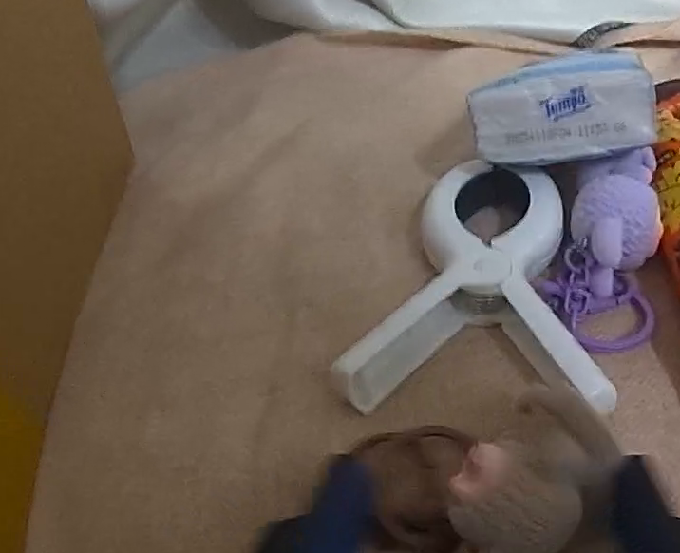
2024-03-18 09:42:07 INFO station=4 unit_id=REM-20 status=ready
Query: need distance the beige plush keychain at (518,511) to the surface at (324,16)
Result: 24.4 cm
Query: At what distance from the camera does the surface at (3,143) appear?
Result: 14.2 cm
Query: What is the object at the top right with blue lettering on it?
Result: A pack of Tempo tissues
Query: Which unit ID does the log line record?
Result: REM-20
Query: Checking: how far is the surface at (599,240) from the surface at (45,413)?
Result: 16.2 cm
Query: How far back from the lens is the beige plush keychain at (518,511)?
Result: 9.9 cm
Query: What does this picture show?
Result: A gripper reaches toward a fuzzy brownish item on a beige cloth, with a white clip, a tissue pack and a purple keychain nearby.
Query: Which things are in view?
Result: A white clip, a tissue pack, a purple plush keychain, a brownish plush keychain, an orange item, a brown panel and a beige cloth.
